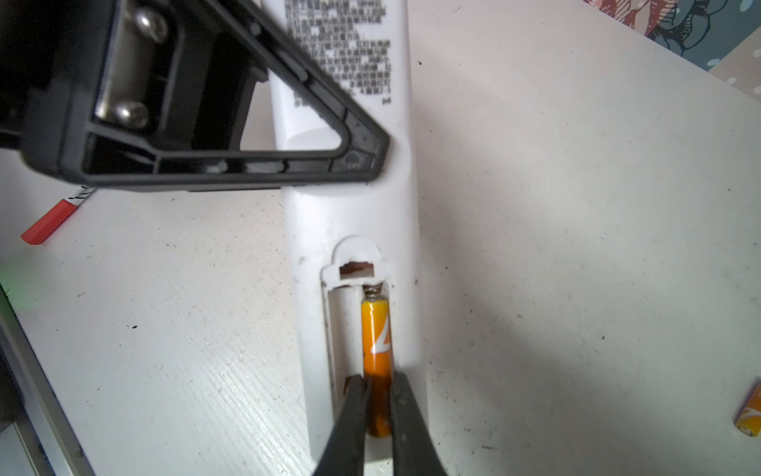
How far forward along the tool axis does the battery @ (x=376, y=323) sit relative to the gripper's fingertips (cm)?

0.8 centimetres

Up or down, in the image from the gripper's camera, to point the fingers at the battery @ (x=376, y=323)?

up

